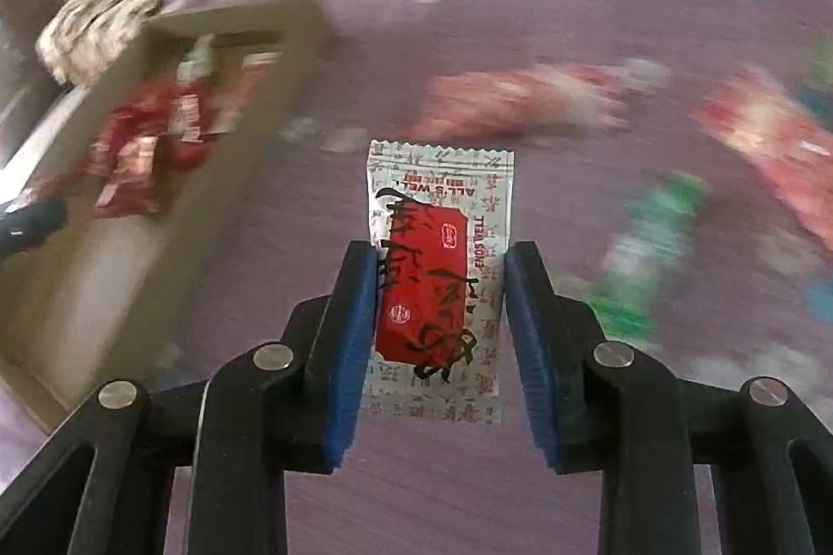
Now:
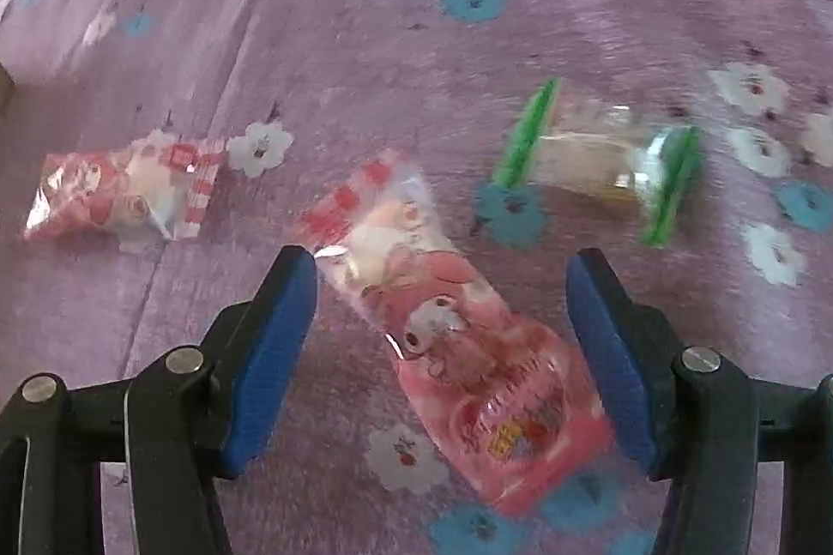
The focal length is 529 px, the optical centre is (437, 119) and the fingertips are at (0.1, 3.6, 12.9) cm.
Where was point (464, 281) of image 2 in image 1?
[817, 131]
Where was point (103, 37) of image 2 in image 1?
out of view
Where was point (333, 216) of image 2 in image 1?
[725, 104]
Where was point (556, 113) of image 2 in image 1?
out of view
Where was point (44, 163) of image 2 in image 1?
[432, 84]
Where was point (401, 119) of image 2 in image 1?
[739, 58]
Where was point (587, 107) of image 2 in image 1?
out of view
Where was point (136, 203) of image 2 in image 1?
[560, 106]
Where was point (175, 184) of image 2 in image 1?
[591, 93]
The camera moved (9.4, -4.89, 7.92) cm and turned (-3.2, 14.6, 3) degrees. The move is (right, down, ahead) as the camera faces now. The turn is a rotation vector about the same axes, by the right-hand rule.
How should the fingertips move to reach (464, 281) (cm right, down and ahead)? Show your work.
Match in image 1: (817, 131)
Lens distortion: noticeable, but triangulation still works here
Without the rotation = (817, 131) rotated by (3.2, -14.6, -3) degrees = (641, 88)
Disparity in y = 88 - 281 = -193 px
Pixels from centre = 88 - 119 = -31 px
Depth = (focal length × move down - pixels from centre × move ahead) / disparity = (529 × (-4.89) - (-31) × 7.92) / (-193) = (-2586.81 - (-245.52)) / (-193) = -2341.29 / (-193) = 12.1 cm
Right of the camera = (x - centre x) × depth / focal length = (464 - 437) × 12.1 / 529 = 0.6 cm
Down from the camera = (y - centre y) × depth / focal length = (281 - 119) × 12.1 / 529 = 3.7 cm
Offset = (right, down, depth) - fingertips = (0.6, 3.7, 12.1) - (0.1, 3.6, 12.9) = (0.5, 0.1, -0.8) cm
Between the fingers? yes
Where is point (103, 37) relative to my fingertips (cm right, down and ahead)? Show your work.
Match in image 1: out of view, so can't triangulate
Depth ≈ 23.9 cm
Right of the camera ≈ -17.8 cm
Down from the camera ≈ -4.4 cm
Offset = (right, down, depth) - fingertips = (-17.8, -4.4, 23.9) - (0.1, 3.6, 12.9) = (-17.9, -8.0, 11.0) cm
Between the fingers? no
